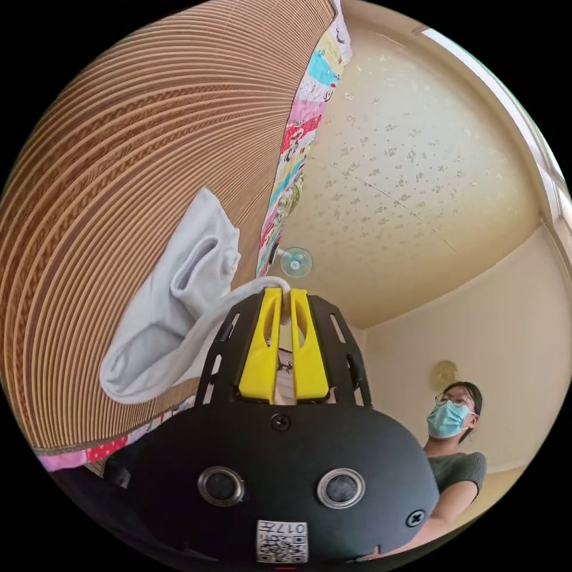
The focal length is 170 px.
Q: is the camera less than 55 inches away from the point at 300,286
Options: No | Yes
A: No
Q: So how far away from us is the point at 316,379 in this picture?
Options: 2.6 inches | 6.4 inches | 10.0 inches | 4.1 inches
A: 2.6 inches
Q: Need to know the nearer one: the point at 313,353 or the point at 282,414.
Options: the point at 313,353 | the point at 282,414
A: the point at 282,414
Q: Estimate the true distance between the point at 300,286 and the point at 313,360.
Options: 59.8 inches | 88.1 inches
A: 88.1 inches
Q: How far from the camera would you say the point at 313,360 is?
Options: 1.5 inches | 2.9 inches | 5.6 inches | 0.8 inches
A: 2.9 inches
